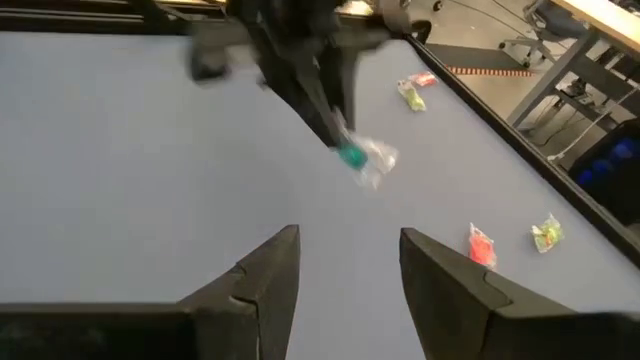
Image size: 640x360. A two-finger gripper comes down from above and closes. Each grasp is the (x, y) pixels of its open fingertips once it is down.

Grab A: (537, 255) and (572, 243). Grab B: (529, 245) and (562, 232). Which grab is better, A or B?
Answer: B

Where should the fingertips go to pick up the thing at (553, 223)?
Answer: [[522, 230], [565, 237]]

